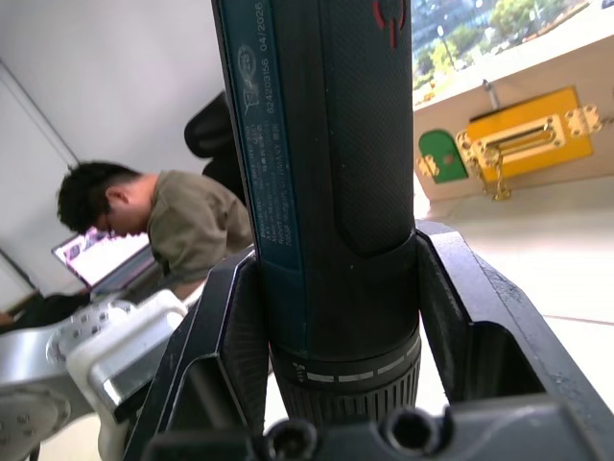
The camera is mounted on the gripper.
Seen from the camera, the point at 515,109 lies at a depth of 14in.
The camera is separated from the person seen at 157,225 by 38in.
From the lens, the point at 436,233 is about 3in away.
